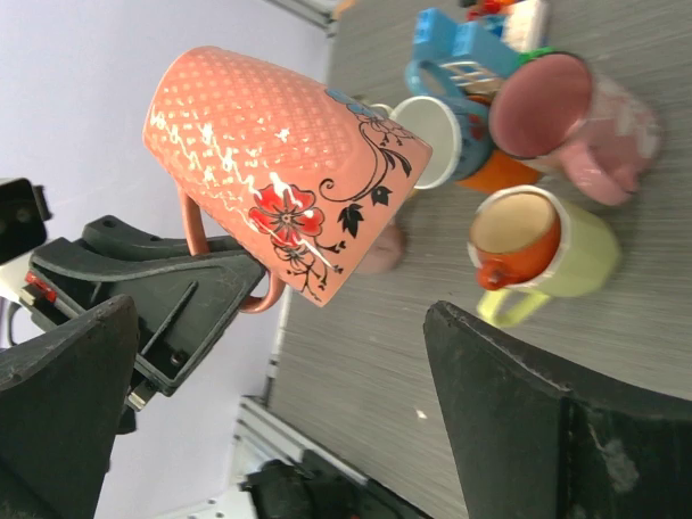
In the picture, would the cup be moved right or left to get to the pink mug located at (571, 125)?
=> Right.
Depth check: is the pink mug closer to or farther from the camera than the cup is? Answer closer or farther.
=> Farther.
